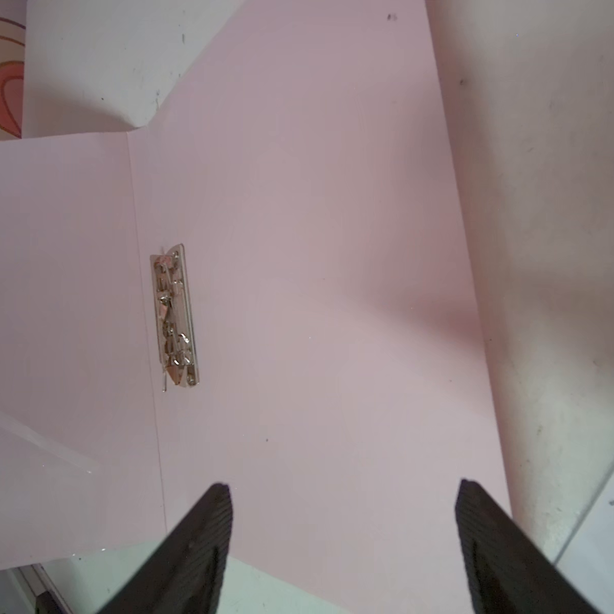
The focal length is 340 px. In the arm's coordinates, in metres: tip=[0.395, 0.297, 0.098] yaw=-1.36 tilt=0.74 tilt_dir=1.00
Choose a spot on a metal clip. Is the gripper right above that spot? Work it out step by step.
Metal clip: pixel (171, 301)
Going straight down, the gripper lands at: (422, 429)
Gap right in the picture ≈ -0.196 m
Gap up in the picture ≈ 0.059 m
Picture right, in the arm's axes = (cos(yaw), sin(yaw)) = (cos(-1.36), sin(-1.36)) = (0.209, -0.978)
Picture up, in the arm's axes = (-sin(yaw), cos(yaw)) = (0.978, 0.209)
Move = gap right × picture right + gap up × picture up = -0.196 × (0.209, -0.978) + 0.059 × (0.978, 0.209) = (0.017, 0.204) m
New position = tip + move = (0.395, 0.297) + (0.017, 0.204) = (0.412, 0.501) m
Length of the move = √(0.017² + 0.204²) = 0.205 m
Lined up (within 0.02 m)? 0.205 ≥ 0.02, so no
